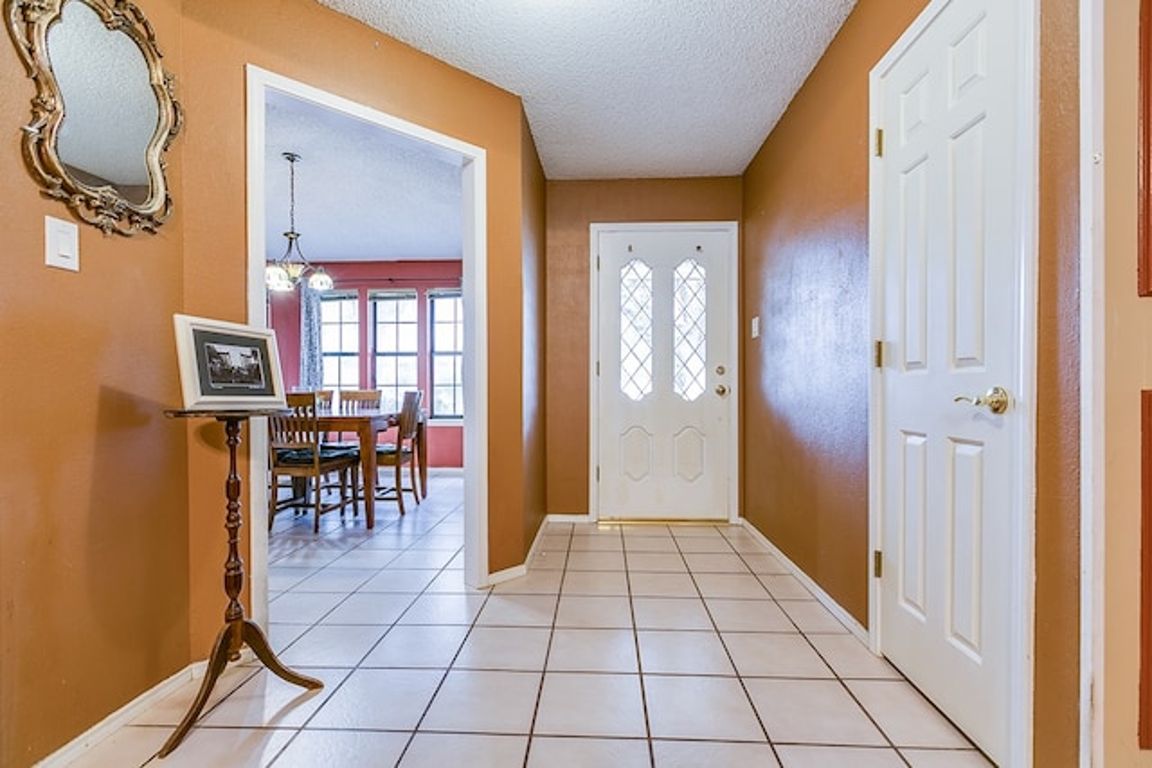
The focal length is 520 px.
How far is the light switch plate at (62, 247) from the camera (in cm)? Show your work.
Endpoints: (62, 219), (62, 269)
Physical span ~ 12.8 cm
Span in the image = 269 - 219 = 50 px
Depth = focal length * physical span / span in the image = 520 * 12.8 / 50 = 133.1 cm
